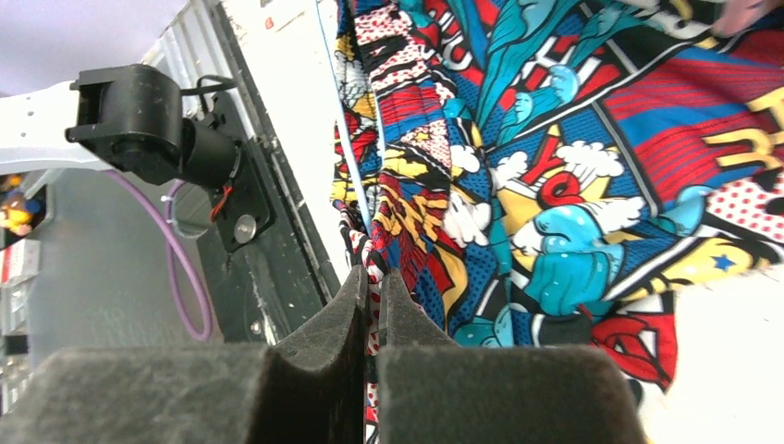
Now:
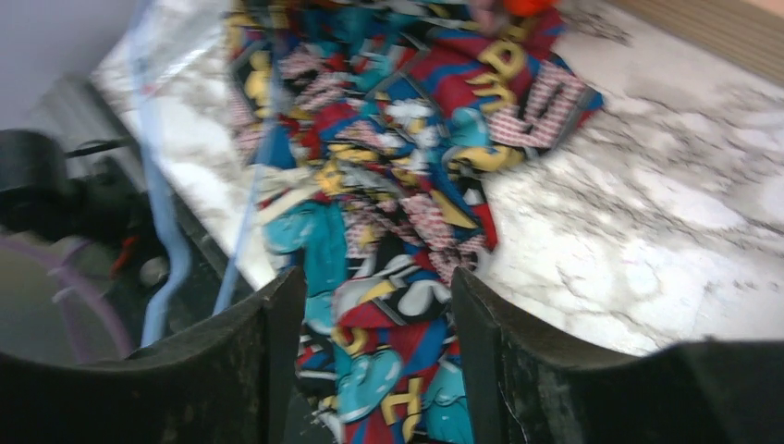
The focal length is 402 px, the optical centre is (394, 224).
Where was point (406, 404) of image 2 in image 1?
out of view
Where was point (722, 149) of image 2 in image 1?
out of view
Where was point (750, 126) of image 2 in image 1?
out of view
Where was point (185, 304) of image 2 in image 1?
[270, 271]
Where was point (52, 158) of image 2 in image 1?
[166, 101]
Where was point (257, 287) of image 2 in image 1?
[342, 277]
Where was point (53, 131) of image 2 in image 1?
[183, 53]
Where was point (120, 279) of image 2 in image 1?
[217, 224]
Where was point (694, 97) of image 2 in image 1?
out of view
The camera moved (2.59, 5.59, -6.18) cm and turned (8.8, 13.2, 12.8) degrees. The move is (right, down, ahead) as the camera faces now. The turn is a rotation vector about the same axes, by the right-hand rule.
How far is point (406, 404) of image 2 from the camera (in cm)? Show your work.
Match in image 1: out of view, so can't triangulate
Depth ≈ 27.7 cm
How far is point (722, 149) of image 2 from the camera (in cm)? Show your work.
Match in image 1: out of view, so can't triangulate
Depth ≈ 28.6 cm
